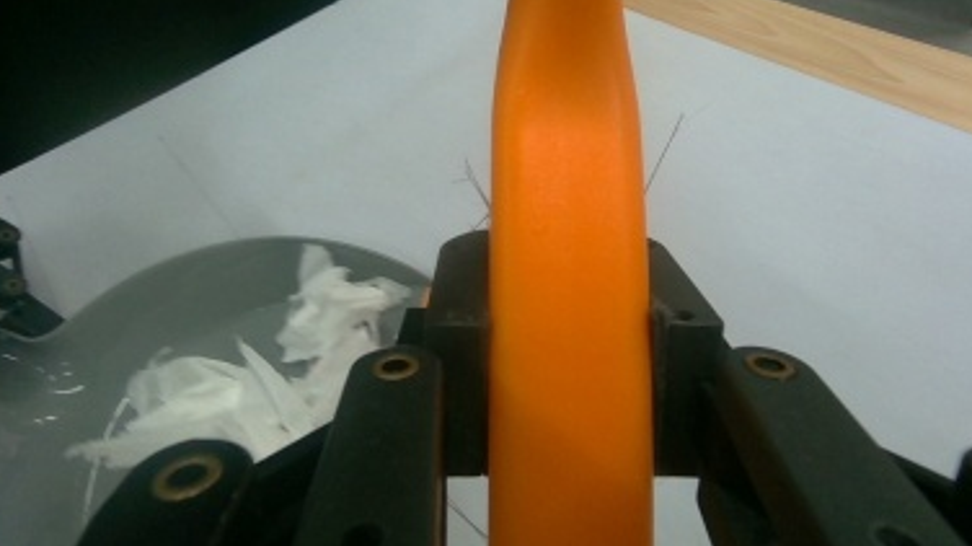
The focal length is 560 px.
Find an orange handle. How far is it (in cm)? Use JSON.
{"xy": [570, 456], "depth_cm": 7.5}
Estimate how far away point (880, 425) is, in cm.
20.2
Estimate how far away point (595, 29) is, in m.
0.09
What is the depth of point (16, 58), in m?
0.37
